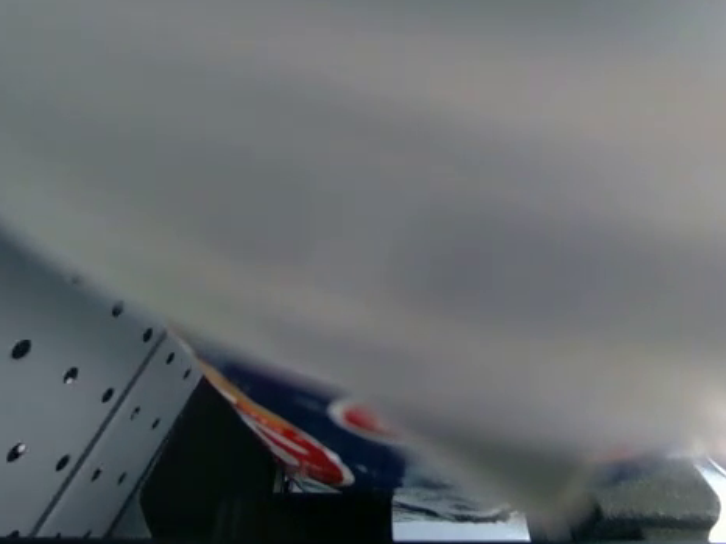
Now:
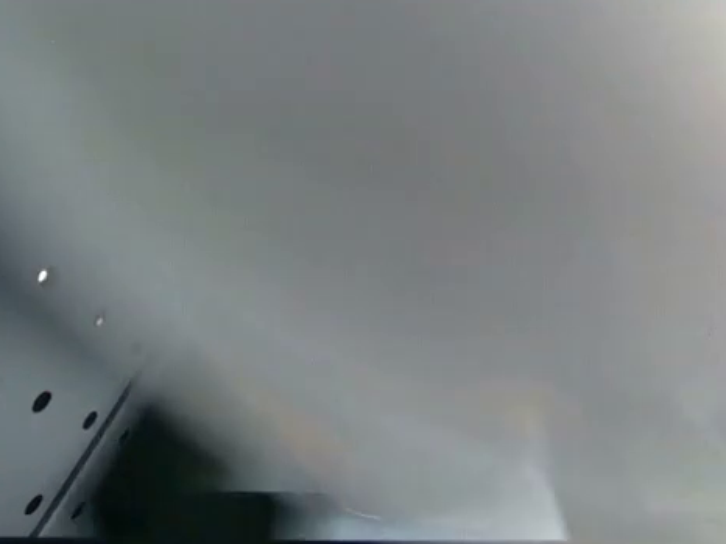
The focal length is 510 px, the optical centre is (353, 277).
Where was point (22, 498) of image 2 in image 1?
[54, 453]
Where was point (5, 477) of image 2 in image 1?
[42, 434]
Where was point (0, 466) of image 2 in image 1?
[39, 424]
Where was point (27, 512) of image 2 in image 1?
[57, 466]
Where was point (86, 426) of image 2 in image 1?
[105, 399]
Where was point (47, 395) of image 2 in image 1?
[75, 369]
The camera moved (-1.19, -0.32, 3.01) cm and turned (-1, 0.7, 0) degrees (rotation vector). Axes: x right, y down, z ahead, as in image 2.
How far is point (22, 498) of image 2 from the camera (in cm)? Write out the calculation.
Match in image 1: (54, 453)
Lens distortion: small
Corrected for the turn = (54, 453) rotated by (1, -0.7, 0) degrees = (47, 444)
Disparity in y = 444 - 498 = -54 px
Pixels from centre = 444 - 277 = 167 px
Depth = (focal length * move down - pixels from centre * move ahead) / disparity = (510 * (-0.32) - 167 * 3.01) / (-54) = (-163.2 - 502.67) / (-54) = -665.87 / (-54) = 12.3 cm
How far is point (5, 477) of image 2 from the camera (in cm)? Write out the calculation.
Match in image 1: (42, 434)
Lens distortion: small
Corrected for the turn = (42, 434) rotated by (1, -0.7, 0) degrees = (35, 425)
Disparity in y = 425 - 477 = -52 px
Pixels from centre = 425 - 277 = 148 px
Depth = (focal length * move down - pixels from centre * move ahead) / disparity = (510 * (-0.32) - 148 * 3.01) / (-52) = (-163.2 - 445.48) / (-52) = -608.68 / (-52) = 11.7 cm
